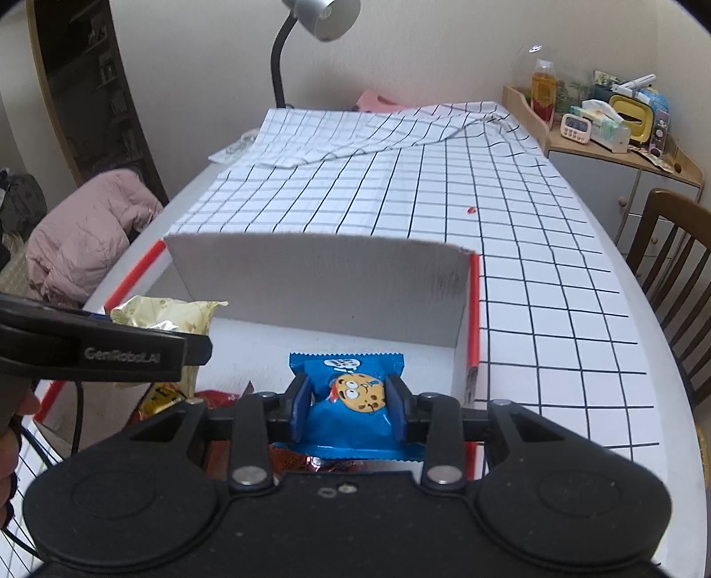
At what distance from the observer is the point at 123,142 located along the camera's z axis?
7.989ft

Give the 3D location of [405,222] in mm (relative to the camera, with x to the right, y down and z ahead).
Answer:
(74, -107, 431)

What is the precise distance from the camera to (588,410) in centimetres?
21.8

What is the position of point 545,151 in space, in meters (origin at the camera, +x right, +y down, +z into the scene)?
(0.425, -0.327, 0.571)

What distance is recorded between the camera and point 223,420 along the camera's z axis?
0.089m

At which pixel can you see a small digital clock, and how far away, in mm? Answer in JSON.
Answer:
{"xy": [577, 126], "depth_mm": 562}

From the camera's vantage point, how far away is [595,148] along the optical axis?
561 millimetres

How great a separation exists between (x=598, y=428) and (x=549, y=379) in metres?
0.066

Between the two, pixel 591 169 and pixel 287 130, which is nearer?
pixel 591 169

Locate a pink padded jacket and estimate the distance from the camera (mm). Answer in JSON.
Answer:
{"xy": [84, 231], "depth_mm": 736}

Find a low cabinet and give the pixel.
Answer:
[622,177]

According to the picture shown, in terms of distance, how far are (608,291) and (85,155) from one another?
3802 millimetres

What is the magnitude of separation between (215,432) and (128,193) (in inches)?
43.54

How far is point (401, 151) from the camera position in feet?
2.015

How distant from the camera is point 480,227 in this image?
0.409 meters

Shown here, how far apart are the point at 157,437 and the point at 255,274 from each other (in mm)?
217

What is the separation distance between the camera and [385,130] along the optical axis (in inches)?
27.10

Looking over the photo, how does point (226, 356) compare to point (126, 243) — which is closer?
point (226, 356)

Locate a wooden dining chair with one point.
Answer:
(675, 266)

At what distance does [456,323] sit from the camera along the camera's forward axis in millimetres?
260

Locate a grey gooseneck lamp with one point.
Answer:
(320, 17)

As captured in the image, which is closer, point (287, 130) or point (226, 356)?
point (226, 356)
